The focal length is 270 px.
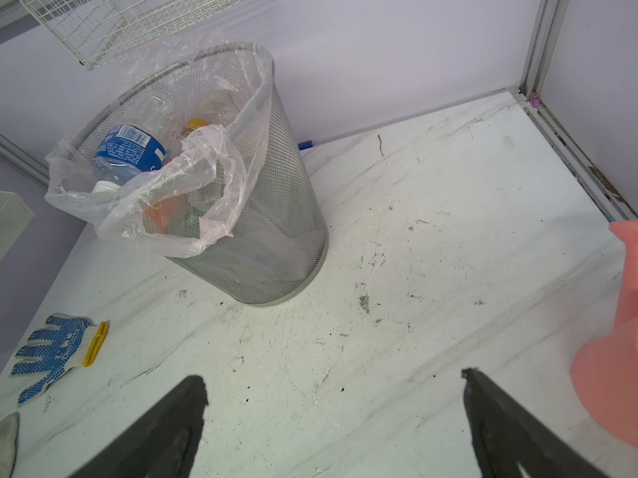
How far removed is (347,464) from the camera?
1.042 feet

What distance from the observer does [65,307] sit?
0.632 metres

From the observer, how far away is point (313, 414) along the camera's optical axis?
356 millimetres

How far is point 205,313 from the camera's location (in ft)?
1.627

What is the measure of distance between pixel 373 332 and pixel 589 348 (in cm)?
23.4

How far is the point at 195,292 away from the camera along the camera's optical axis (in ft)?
1.734

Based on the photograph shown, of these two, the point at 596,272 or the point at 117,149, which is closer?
the point at 117,149

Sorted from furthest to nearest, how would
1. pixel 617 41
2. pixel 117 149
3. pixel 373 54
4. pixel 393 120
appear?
pixel 393 120 > pixel 373 54 > pixel 617 41 > pixel 117 149

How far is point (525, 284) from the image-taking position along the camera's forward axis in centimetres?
35.0

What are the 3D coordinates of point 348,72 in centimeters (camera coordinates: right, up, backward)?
(6.1, 32.2, -55.0)

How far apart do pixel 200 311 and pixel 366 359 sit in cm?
30.9

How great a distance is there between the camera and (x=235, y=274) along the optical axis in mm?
354

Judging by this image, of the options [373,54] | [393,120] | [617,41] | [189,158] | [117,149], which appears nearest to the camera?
[189,158]

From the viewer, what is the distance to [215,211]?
254 mm

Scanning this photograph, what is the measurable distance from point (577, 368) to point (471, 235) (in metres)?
0.190

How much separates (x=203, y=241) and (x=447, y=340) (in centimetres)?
31.3

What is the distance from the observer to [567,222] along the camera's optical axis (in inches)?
14.66

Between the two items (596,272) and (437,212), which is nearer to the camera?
(596,272)

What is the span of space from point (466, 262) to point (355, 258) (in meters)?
0.169

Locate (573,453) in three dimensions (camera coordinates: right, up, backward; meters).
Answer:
(0.056, -0.044, -0.058)

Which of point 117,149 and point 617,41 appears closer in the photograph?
point 117,149

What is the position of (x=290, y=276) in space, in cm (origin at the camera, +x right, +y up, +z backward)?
(-4.3, -5.2, -41.0)

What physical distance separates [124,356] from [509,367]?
0.605 m
